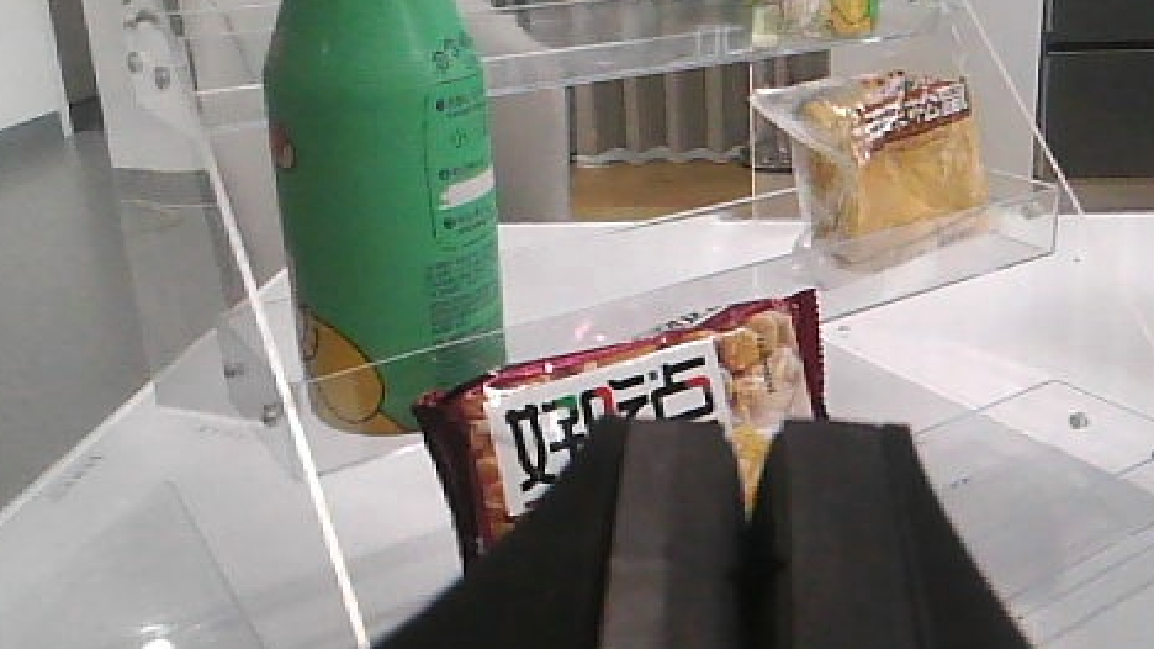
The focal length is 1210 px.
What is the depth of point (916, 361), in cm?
68.3
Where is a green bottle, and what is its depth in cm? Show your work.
Pixel: (378, 114)
Edges: (264, 99), (481, 70)
Apparent size = sqrt((481 - 264)^2 + (99 - 70)^2) = 219 px
Actual size: about 6.4 cm
Depth = focal length * actual size / apparent size = 1210 * 6.4 / 219 = 35.4 cm
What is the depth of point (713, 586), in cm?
8.9
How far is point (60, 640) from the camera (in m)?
0.45
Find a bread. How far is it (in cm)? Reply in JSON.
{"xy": [888, 154], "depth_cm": 49.7}
